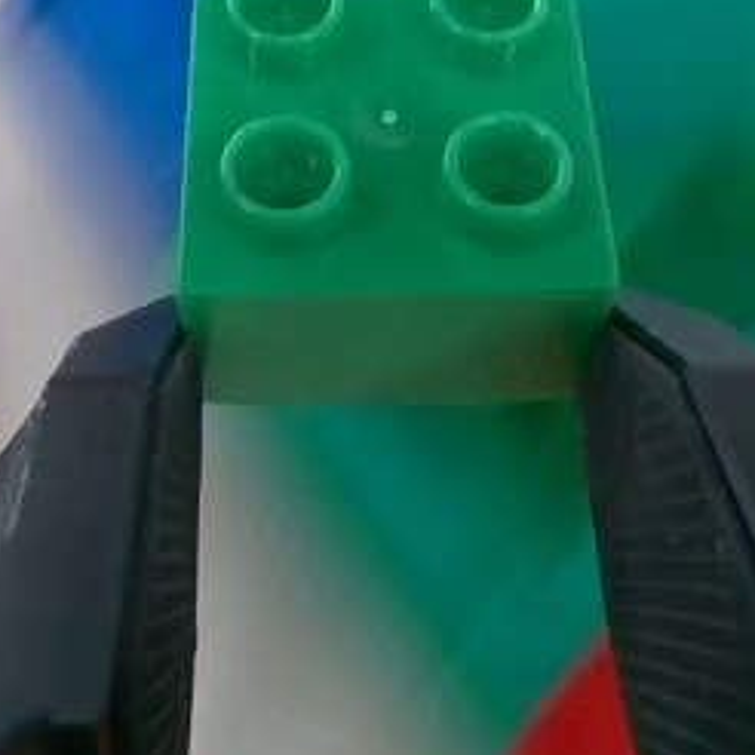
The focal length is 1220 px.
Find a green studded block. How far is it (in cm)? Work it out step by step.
Position in the image: (397, 176)
Opposite edges: (184, 182), (604, 176)
Span in pixels = sqrt((604 - 184)^2 + (182 - 176)^2) = 420 px
Physical span ≈ 3.2 cm
Distance from the camera = focal length * physical span / span in pixels = 1220 * 3.2 / 420 = 9.3 cm
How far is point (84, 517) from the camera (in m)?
0.065
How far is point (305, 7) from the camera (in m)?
0.101
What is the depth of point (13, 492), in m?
0.068
